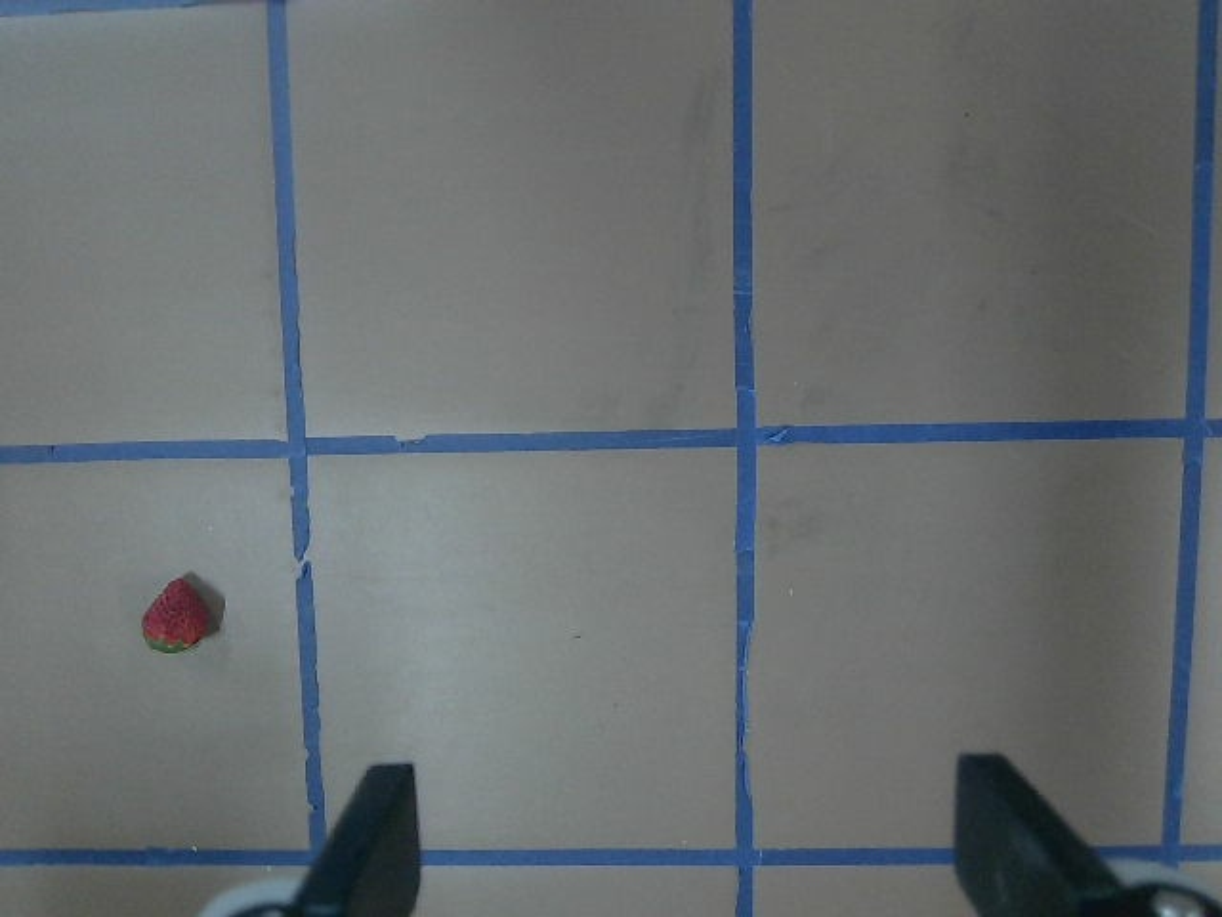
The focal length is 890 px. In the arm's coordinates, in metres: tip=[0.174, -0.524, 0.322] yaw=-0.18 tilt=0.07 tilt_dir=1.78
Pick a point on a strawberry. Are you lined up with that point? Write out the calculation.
Strawberry: pixel (176, 621)
Going straight down, the gripper lands at: (658, 544)
Error right in the image ≈ -0.256 m
Error up in the image ≈ -0.034 m
Image right, in the arm's axes = (cos(yaw), sin(yaw)) = (cos(-0.18), sin(-0.18)) = (0.984, -0.179)
Image up, in the arm's axes = (-sin(yaw), cos(yaw)) = (0.179, 0.984)
Move = error right × image right + error up × image up = -0.256 × (0.984, -0.179) + (-0.034) × (0.179, 0.984) = (-0.258, 0.012) m
Goal = tip + move = (0.174, -0.524) + (-0.258, 0.012) = (-0.084, -0.512) m
Length of the move = √((-0.258)² + 0.012²) = 0.258 m
Lined up (within 0.02 m)? 0.258 ≥ 0.02, so no
